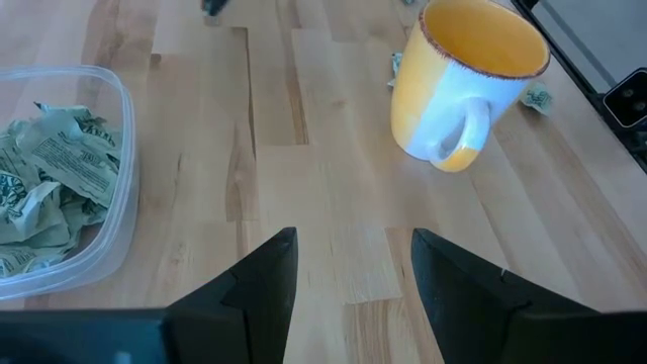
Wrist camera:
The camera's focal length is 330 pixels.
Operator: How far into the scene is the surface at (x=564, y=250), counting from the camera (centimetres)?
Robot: 25.2 centimetres.
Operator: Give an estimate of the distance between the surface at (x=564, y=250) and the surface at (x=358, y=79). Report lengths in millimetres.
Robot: 228 millimetres.
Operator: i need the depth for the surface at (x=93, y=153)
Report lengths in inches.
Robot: 7.8 inches.
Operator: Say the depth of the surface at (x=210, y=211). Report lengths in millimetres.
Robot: 226 millimetres.
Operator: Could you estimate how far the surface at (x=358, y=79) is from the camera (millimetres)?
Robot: 319 millimetres.
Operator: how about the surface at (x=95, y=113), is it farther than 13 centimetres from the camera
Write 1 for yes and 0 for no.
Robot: 1
